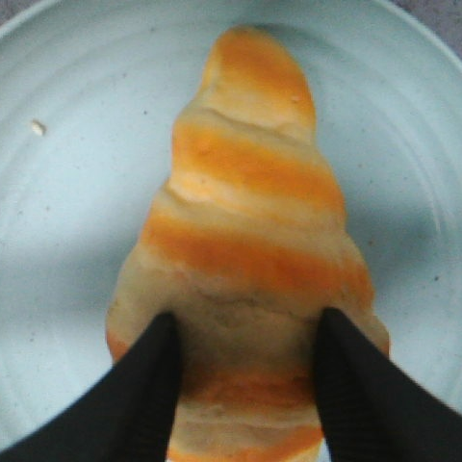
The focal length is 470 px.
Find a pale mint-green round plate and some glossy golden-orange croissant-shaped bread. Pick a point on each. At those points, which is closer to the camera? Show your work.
Pale mint-green round plate: pixel (43, 212), depth ≈ 14.5 cm
Glossy golden-orange croissant-shaped bread: pixel (244, 249), depth ≈ 10.9 cm
Depths: 10.9 < 14.5
Closer: glossy golden-orange croissant-shaped bread
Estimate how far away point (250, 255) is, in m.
0.109
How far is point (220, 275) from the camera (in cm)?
10.7
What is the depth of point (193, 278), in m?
0.108
